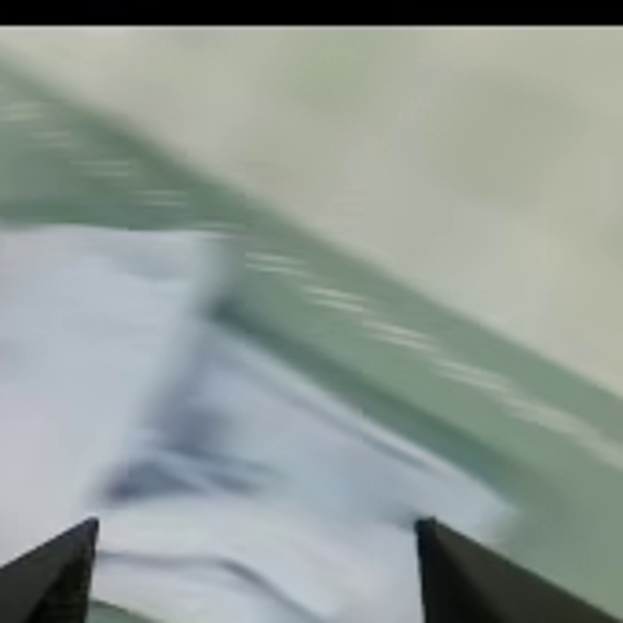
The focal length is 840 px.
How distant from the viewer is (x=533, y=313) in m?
0.32

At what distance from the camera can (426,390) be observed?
346 mm

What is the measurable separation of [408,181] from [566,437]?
11.6 centimetres

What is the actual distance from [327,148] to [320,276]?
53 mm

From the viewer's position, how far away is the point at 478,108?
32.1 cm

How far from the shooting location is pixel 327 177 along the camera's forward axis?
13.95 inches

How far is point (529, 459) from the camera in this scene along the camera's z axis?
33.0cm

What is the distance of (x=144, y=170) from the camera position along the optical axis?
39.9cm

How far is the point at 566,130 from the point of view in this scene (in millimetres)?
307

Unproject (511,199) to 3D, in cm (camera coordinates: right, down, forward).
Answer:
(7.3, -4.1, 32.0)

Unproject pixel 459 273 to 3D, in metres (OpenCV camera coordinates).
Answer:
(0.057, -0.015, 0.333)

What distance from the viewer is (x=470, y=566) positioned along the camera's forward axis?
16.4 centimetres

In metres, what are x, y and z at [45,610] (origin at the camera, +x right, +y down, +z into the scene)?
(-0.049, 0.056, 0.150)

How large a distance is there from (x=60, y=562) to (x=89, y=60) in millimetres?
303

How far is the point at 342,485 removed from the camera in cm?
36.8

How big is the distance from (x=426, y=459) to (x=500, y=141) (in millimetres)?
129

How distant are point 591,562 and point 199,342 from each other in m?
0.19

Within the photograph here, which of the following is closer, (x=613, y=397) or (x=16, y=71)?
(x=613, y=397)

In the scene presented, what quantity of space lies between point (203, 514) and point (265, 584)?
4.4 centimetres
